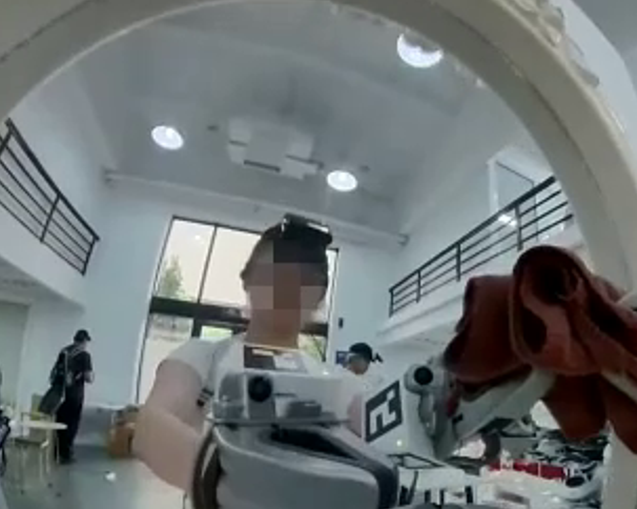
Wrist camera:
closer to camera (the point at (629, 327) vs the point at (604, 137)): the point at (629, 327)
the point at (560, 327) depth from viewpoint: 0.098 m
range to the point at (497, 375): 0.121 m
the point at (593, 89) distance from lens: 0.183 m
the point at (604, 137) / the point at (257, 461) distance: 0.310 m
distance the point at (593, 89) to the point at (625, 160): 0.062 m
